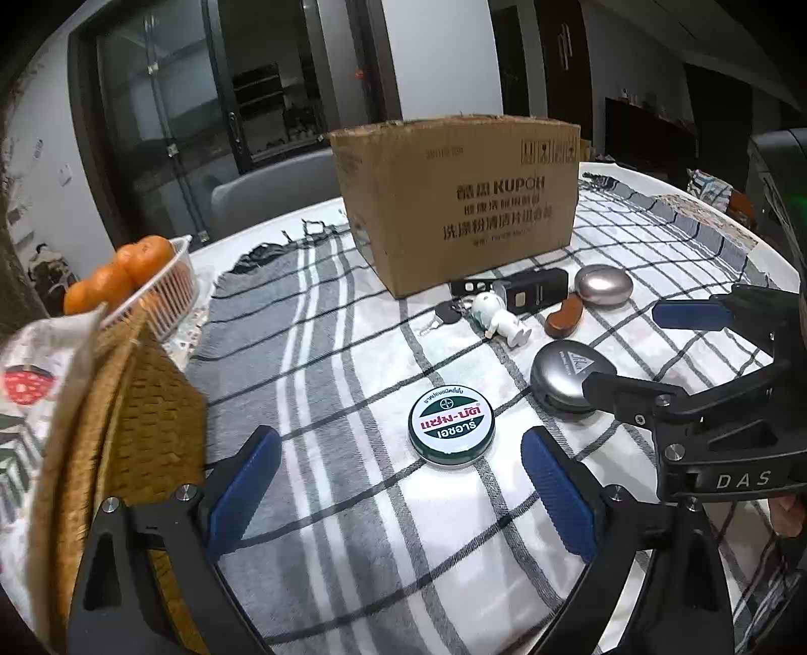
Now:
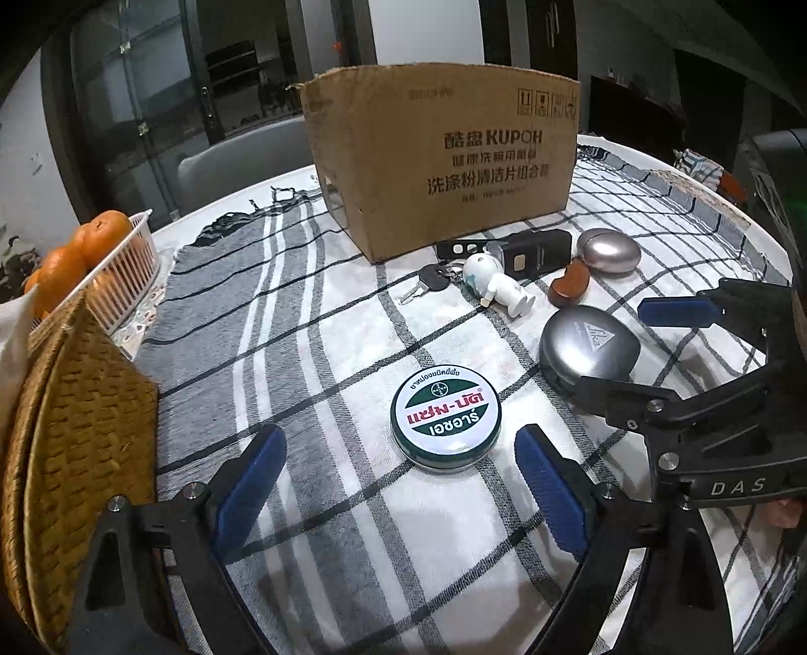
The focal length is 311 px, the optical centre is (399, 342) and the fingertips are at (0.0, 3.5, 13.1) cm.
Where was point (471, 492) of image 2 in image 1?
[469, 484]
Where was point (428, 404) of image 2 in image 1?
[437, 414]
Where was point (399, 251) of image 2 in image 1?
[419, 288]
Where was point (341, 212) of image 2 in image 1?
[368, 249]
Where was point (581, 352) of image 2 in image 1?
[566, 375]
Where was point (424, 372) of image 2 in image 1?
[436, 390]
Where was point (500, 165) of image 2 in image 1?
[507, 210]
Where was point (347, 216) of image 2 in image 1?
[374, 255]
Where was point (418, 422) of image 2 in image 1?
[429, 428]
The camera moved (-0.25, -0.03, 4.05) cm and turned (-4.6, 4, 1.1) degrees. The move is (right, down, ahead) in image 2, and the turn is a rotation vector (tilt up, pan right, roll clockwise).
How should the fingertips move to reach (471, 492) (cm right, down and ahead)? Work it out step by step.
Same point in image 1: (469, 484)
Lens distortion: large, but it mostly cancels out here
Without the rotation = (469, 484) rotated by (4.6, -4, -1.1) degrees = (447, 452)
Shift in y = 452 - 492 = -40 px
Pixels from centre = 452 - 342 = 110 px
Depth = (focal length * move down - pixels from centre * move ahead) / shift = (311 * (-0.03) - 110 * 4.05) / (-40) = (-9.33 - 445.5) / (-40) = -454.83 / (-40) = 11.4 cm
Right of the camera ~ 2.9 cm
Down from the camera ~ 6.1 cm
From the fingertips = (right, down, depth) - fingertips = (2.9, 6.1, 11.4) - (0.0, 3.5, 13.1) = (2.9, 2.6, -1.7) cm
Between the fingers? no
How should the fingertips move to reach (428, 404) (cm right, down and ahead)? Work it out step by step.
Same point in image 1: (437, 414)
Lens distortion: too large to triangulate
Depth by eye ~ 13.0 cm
Right of the camera = (x - centre x) * depth / focal length = (428 - 399) * 13.0 / 311 = 1.2 cm
Down from the camera = (y - centre y) * depth / focal length = (404 - 342) * 13.0 / 311 = 2.6 cm
From the fingertips = (right, down, depth) - fingertips = (1.2, 2.6, 13.0) - (0.0, 3.5, 13.1) = (1.2, -0.9, -0.1) cm
Between the fingers? yes
